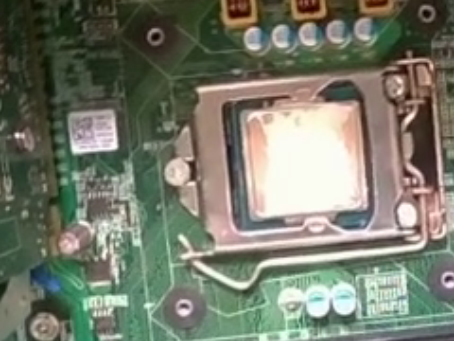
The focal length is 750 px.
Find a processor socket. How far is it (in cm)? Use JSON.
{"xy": [326, 160], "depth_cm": 20.4}
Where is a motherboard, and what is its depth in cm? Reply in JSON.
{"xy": [229, 36], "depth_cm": 20.5}
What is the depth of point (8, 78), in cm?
17.8
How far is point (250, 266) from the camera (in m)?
0.209
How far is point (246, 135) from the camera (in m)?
0.203
